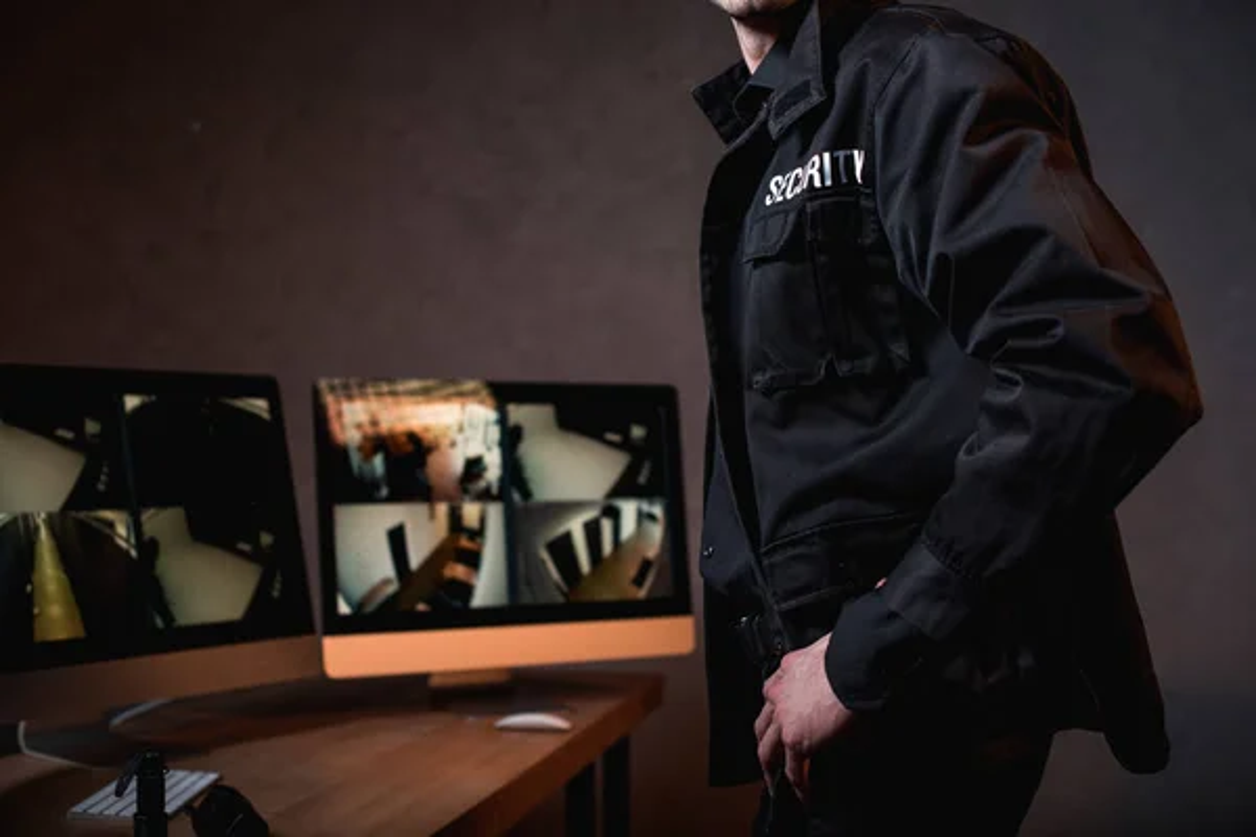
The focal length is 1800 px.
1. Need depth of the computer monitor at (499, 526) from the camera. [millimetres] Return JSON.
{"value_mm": 2816}
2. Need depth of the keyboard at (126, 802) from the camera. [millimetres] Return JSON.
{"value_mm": 2100}
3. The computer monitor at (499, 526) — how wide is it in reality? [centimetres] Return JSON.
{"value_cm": 57.0}
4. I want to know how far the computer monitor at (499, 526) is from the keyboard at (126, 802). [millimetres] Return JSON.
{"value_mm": 859}
